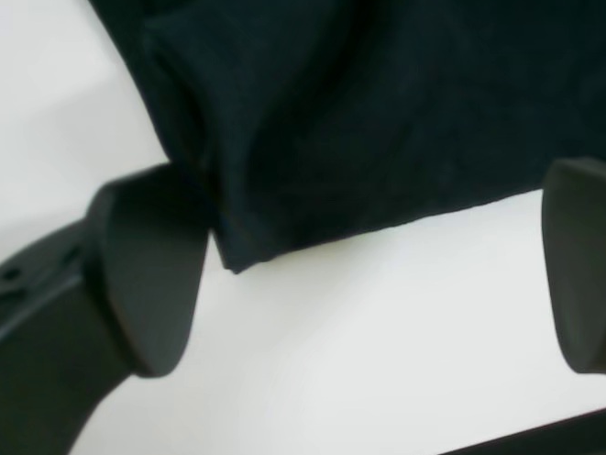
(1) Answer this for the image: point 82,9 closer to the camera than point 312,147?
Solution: No
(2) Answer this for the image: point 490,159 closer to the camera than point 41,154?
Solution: Yes
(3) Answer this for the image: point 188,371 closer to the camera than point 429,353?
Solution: No
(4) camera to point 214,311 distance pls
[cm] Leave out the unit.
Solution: 19.6
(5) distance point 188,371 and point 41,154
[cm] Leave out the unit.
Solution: 9.7
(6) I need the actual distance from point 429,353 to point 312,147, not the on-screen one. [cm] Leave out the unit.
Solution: 8.8
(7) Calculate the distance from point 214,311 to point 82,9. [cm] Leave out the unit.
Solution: 11.3
